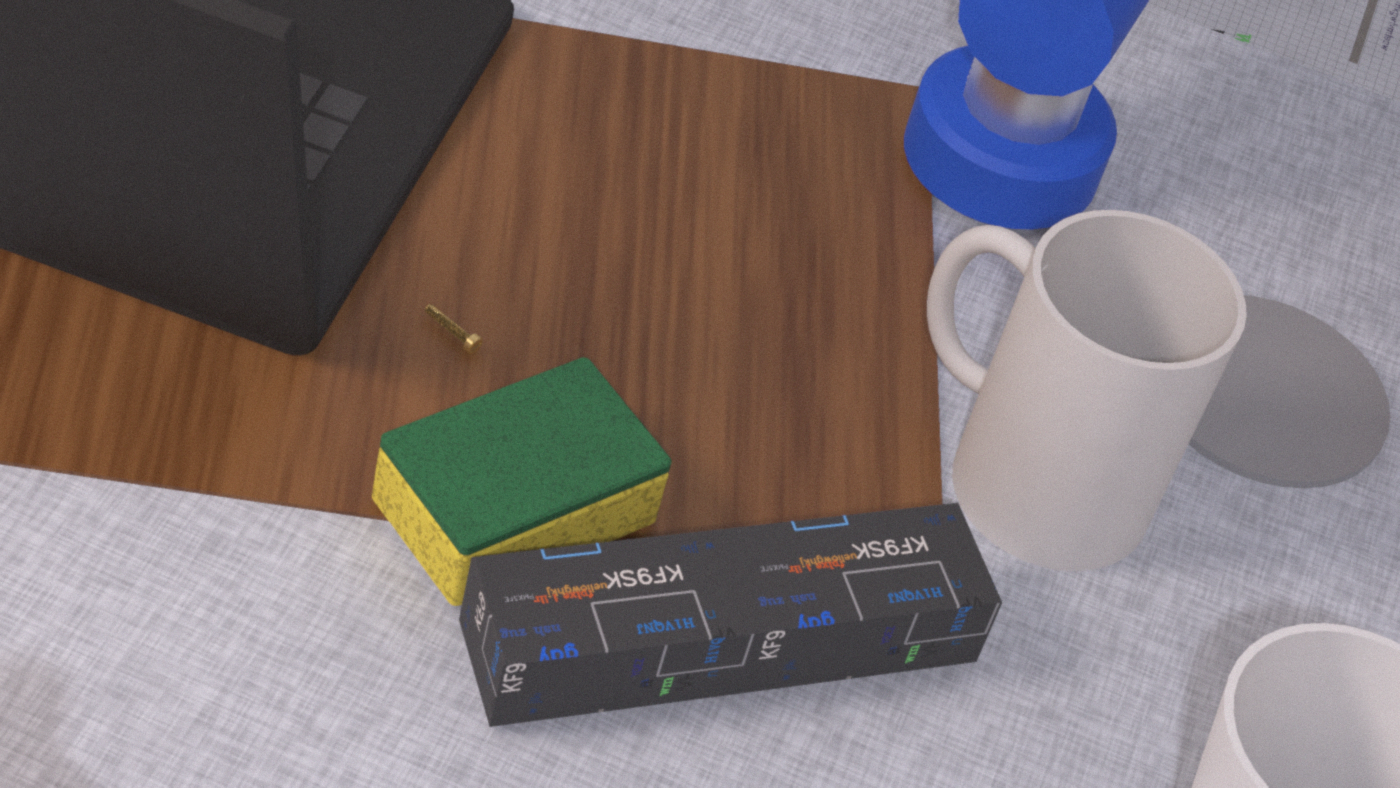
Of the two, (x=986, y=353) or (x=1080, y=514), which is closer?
(x=1080, y=514)

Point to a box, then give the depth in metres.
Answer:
(724, 612), 0.911 metres

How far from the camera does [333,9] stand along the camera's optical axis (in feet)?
3.657

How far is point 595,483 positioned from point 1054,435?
0.162m

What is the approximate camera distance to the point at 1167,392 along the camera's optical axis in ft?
3.064

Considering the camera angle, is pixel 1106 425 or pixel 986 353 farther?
pixel 986 353

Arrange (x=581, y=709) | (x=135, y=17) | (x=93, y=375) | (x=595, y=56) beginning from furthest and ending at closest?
(x=595, y=56)
(x=93, y=375)
(x=581, y=709)
(x=135, y=17)

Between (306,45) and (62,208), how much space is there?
16.8 centimetres

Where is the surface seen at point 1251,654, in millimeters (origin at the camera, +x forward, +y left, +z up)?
(850, -171, -81)

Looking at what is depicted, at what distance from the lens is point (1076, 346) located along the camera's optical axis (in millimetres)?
928

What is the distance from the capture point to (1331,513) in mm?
1049

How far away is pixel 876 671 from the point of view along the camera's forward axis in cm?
94.8

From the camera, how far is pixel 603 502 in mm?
945

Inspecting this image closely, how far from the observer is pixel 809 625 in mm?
915

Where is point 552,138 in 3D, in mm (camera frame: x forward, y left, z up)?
(1105, 60, 103)

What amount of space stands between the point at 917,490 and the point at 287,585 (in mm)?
237

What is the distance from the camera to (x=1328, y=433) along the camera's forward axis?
3.517 ft

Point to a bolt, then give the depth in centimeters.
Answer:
[458, 332], 101.7 centimeters

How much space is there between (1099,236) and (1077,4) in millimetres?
107
